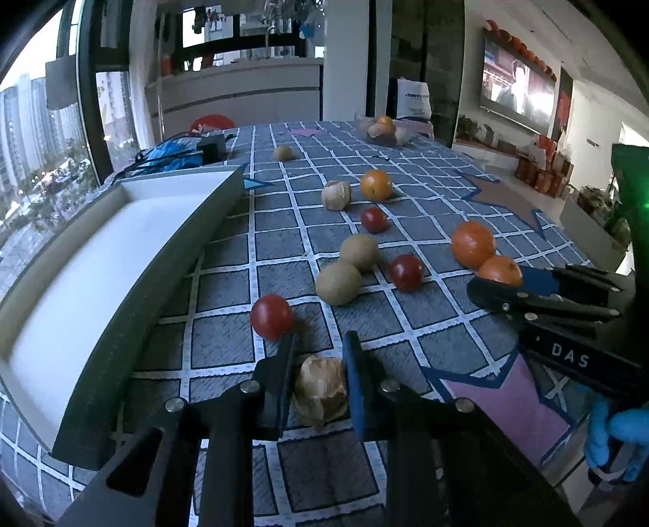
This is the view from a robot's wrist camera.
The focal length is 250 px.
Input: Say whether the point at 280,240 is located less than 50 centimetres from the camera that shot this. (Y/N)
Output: Y.
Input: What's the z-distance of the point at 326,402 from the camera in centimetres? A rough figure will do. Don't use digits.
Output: Nine centimetres.
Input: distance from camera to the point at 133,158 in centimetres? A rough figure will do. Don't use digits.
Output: Forty-nine centimetres.
